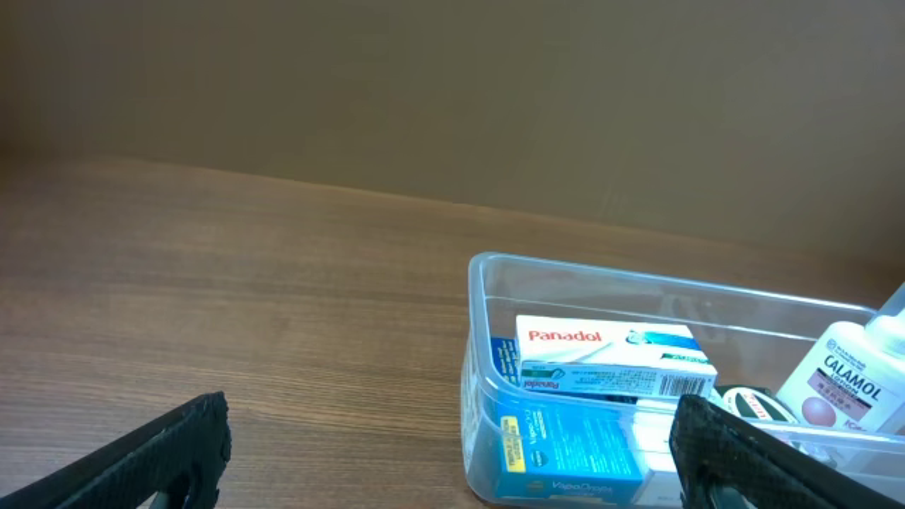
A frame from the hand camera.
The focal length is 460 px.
[INFO] the container at x=755, y=327 ahead of fingertips along the approach axis: 8.4 in
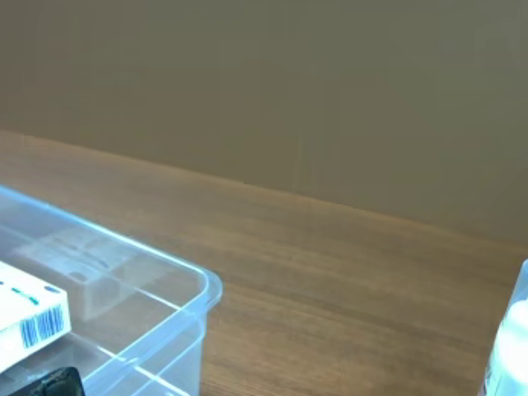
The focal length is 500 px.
[INFO] the container at x=143, y=296 ahead of fingertips along the approach axis: 8.7 in
